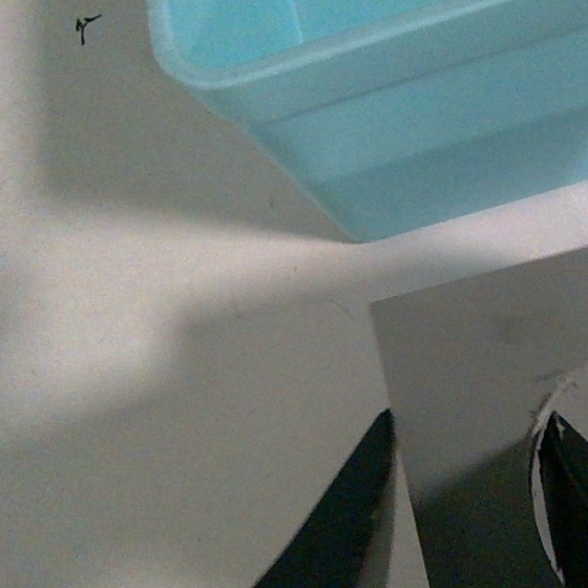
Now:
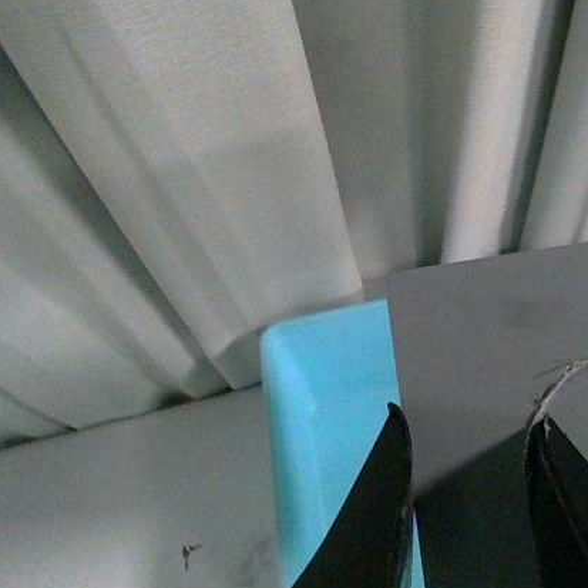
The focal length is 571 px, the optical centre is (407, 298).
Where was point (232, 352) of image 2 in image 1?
out of view
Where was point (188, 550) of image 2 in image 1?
[83, 22]
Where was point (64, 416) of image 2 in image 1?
out of view
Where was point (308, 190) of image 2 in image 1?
out of view
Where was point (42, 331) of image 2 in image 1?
out of view
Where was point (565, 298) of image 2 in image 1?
moved
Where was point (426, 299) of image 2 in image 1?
moved
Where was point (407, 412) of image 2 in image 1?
on the gripper
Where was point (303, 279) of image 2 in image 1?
out of view
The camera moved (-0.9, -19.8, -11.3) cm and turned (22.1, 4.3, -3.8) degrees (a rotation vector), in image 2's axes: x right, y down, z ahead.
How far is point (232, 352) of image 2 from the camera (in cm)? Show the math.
Same point in image 1: out of view, so can't triangulate
Estimated depth ≈ 37.9 cm
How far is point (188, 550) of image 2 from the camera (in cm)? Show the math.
Same point in image 1: (83, 22)
Lens distortion: small
Corrected for the turn = (83, 22) rotated by (-22.1, -4.3, 3.8) degrees = (74, 235)
Parallax in y = 235 − 550 = -315 px
Pixels from centre = 235 − 298 = -63 px
Depth = (focal length × move down − pixels from centre × move ahead) / parallax = (571 × (-19.8) − (-63) × (-11.3)) / (-315) = (-11305.8 − 711.9) / (-315) = -12017.7 / (-315) = 38.2 cm
